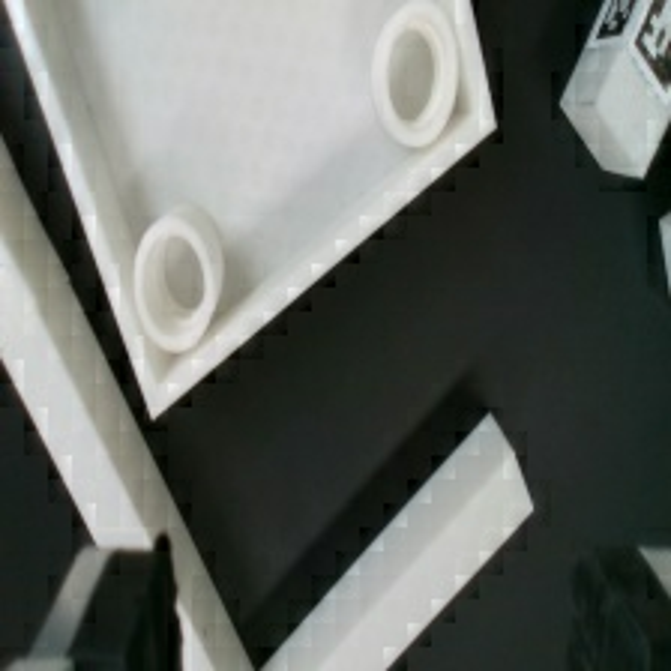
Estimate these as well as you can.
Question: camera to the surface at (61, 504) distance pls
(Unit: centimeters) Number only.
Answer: 24.3

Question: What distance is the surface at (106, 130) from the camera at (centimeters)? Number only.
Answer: 21.5

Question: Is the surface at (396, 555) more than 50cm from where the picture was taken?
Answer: no

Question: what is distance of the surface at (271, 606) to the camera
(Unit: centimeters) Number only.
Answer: 25.8

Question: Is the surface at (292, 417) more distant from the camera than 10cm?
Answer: yes

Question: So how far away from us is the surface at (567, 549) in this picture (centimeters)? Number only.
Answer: 26.8

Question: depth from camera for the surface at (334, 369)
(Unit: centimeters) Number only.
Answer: 24.2

